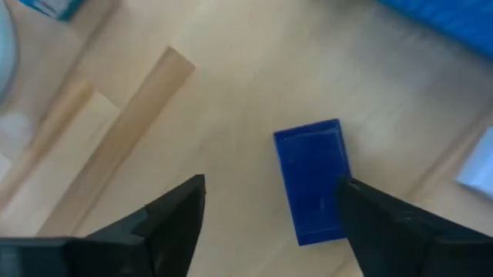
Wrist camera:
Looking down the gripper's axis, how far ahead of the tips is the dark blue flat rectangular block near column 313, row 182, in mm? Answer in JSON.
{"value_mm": 24}
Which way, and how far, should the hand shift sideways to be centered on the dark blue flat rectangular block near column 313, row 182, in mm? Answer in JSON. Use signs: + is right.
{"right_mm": 25}
